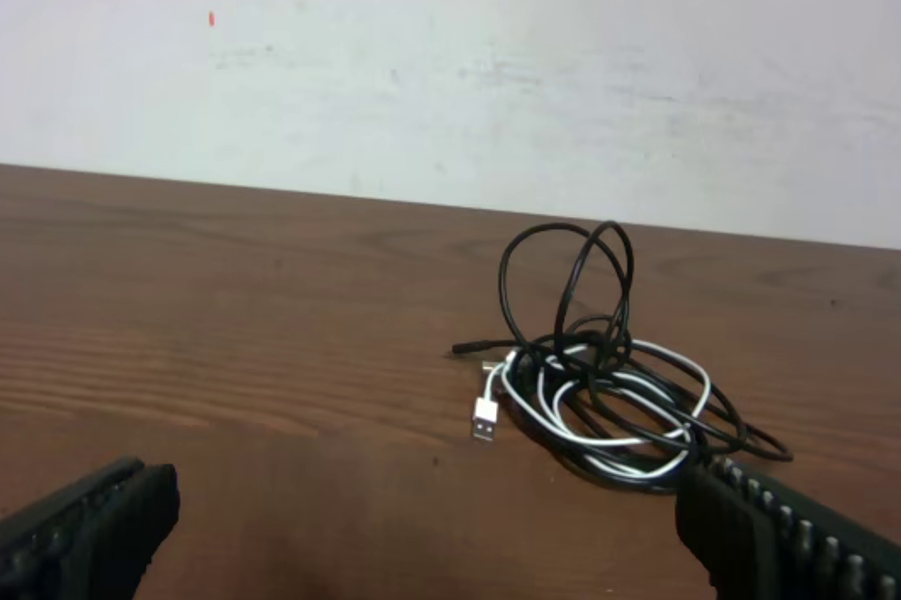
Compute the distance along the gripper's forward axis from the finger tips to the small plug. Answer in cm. 19.4 cm
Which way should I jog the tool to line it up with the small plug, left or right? Right
